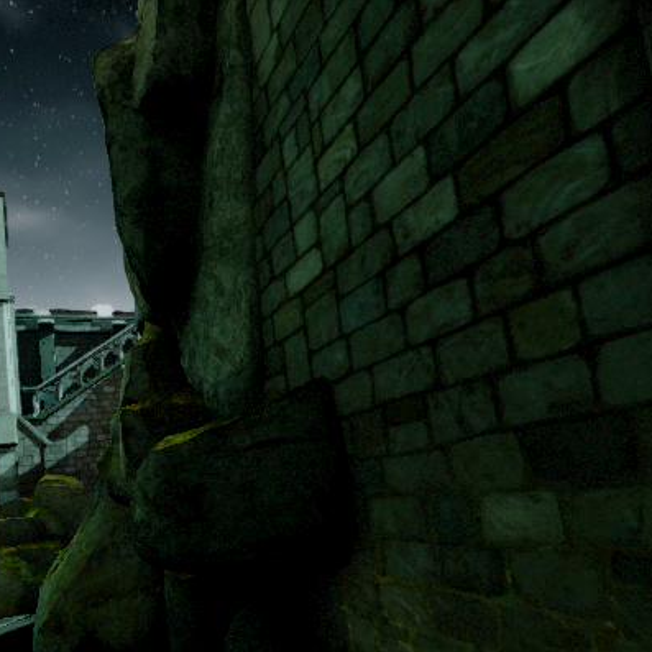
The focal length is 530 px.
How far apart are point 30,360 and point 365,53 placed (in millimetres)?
27850

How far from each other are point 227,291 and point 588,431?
6.65 m

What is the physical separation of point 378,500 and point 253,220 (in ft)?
16.0

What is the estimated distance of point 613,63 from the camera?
3.17m

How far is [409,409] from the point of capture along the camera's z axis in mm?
4898

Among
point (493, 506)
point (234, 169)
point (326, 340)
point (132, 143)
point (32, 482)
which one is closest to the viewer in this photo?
point (493, 506)

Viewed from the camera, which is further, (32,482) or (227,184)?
(32,482)

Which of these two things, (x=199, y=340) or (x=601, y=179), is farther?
(x=199, y=340)

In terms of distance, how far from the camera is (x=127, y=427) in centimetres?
1126

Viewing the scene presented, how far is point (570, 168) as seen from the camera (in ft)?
11.2

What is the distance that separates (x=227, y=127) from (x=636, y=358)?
24.4 ft

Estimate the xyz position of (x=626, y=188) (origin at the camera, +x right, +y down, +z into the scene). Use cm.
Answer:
(180, -83, 305)

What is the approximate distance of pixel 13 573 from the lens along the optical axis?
17648 mm

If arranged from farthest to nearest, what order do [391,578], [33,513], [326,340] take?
[33,513] > [326,340] > [391,578]

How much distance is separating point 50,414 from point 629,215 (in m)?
27.4

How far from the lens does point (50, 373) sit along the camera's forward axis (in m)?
28.7

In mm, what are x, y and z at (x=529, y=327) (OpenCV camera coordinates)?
(1468, 10, 3650)

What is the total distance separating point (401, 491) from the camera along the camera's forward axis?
4.99 metres

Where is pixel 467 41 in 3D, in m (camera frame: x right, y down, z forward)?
(1.14, -2.22, 4.34)

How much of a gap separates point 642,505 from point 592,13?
3.04 metres

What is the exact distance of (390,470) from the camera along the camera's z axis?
5169 mm

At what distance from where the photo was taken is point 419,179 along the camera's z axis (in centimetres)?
484

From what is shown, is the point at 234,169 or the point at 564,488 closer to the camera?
the point at 564,488
